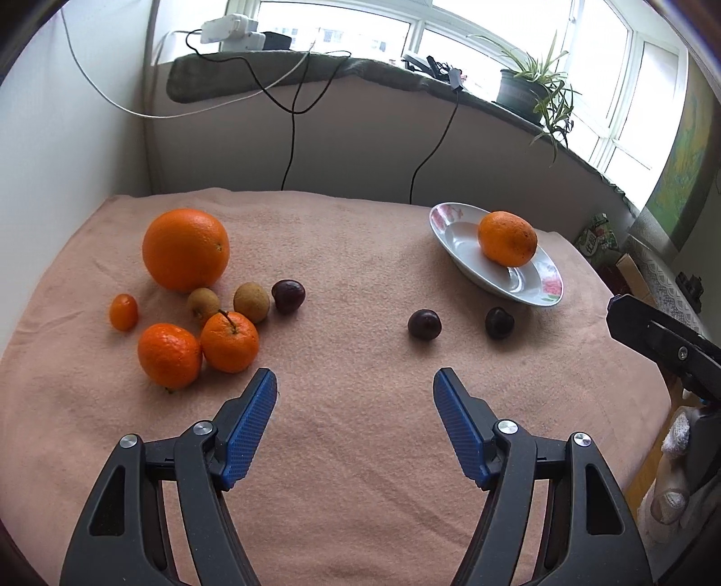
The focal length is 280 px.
Find the distance between the dark fruit at column 424, row 324 and the camera.
[A] 6.8 cm [B] 19.5 cm [C] 11.5 cm [D] 4.0 cm
[B]
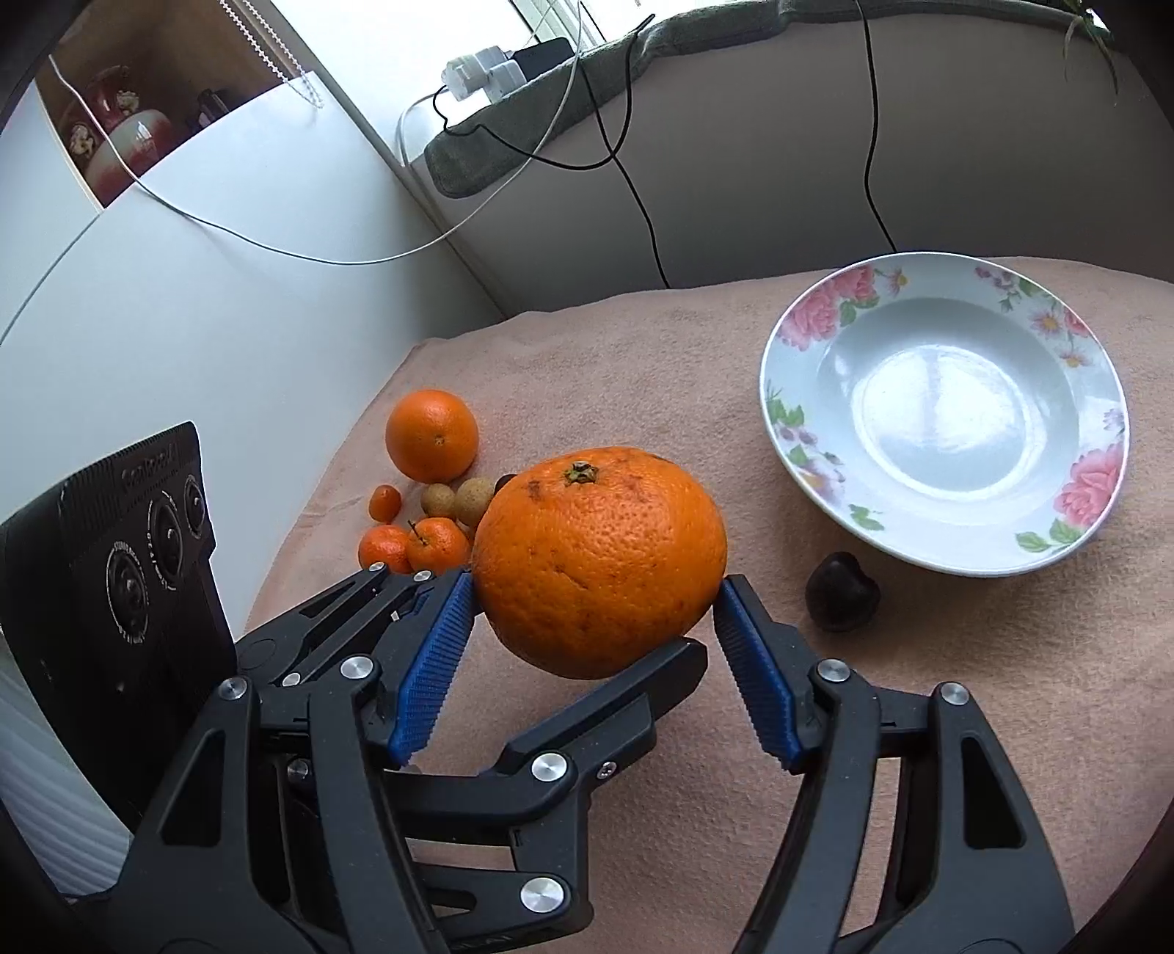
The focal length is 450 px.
Find the distance between the floral white plate and the camera.
[A] 43.6 cm [B] 26.3 cm [C] 15.8 cm [D] 72.5 cm
[C]
